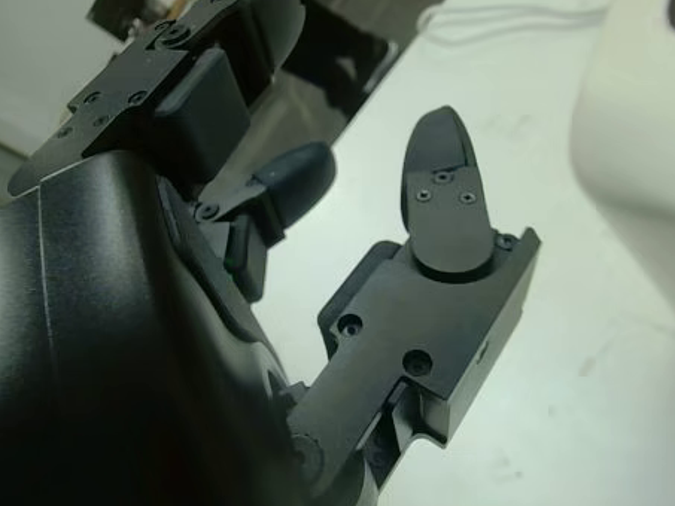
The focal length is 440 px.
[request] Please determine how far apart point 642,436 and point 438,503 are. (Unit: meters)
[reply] 0.116 meters.
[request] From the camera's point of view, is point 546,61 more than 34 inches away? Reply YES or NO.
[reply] NO.
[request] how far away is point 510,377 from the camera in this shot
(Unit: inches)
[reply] 10.8 inches.
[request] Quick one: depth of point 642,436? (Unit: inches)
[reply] 8.8 inches.
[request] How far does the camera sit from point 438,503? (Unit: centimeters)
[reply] 26.7 centimeters.
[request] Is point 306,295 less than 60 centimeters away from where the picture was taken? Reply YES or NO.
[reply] YES.
